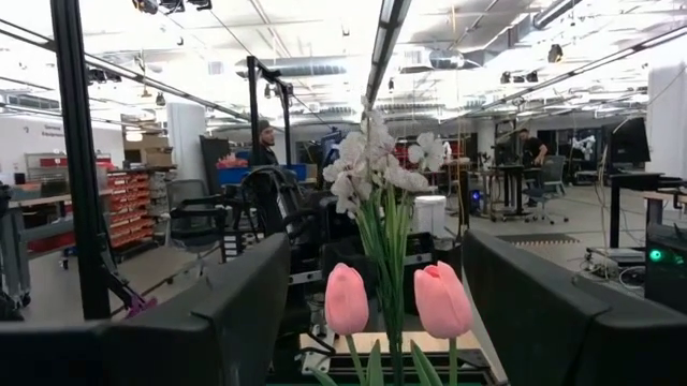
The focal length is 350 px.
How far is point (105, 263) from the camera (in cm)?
66.4
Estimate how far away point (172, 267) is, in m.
3.877
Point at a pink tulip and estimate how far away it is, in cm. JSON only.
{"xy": [442, 301], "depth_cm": 21.8}
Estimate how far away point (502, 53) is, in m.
4.931
